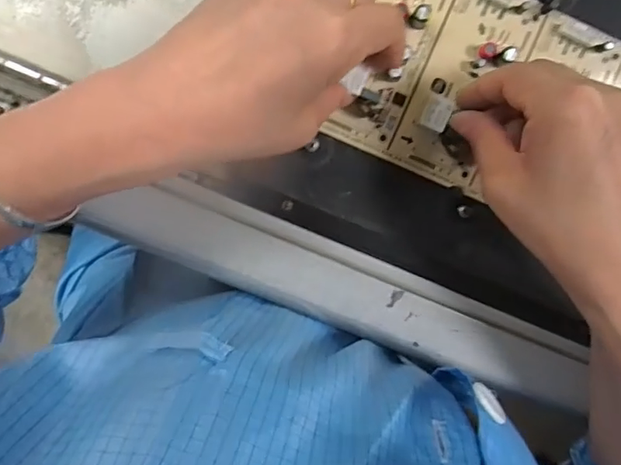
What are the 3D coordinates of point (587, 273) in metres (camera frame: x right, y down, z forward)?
(0.120, 0.017, 0.217)

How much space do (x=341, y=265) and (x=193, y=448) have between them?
150 millimetres

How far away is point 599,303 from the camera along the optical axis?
22.2cm

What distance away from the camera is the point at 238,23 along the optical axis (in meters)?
0.21

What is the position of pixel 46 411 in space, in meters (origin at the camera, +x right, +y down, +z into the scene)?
(-0.098, 0.066, 0.206)

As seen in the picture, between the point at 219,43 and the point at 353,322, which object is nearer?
the point at 219,43

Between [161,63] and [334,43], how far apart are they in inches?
2.86

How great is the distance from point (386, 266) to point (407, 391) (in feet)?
0.26

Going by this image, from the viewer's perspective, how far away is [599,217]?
212 millimetres

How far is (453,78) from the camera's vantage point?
0.986 ft

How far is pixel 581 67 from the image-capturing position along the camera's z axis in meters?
0.30

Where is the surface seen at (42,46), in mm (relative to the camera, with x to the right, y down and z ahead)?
(-207, -147, 399)

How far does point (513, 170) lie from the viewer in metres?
0.24

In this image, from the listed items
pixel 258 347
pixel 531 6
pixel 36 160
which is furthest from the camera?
pixel 531 6

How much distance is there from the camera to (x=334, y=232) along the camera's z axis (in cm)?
31.7

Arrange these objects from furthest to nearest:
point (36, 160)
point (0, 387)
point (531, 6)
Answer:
point (531, 6), point (36, 160), point (0, 387)

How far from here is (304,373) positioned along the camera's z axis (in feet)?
0.80

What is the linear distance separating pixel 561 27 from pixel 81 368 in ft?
1.03

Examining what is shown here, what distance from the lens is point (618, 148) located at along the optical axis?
21.0cm

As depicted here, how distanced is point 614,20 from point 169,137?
0.901 ft

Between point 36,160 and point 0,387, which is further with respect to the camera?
point 36,160

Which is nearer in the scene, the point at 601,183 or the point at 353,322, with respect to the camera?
the point at 601,183

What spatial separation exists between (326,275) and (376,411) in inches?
3.91
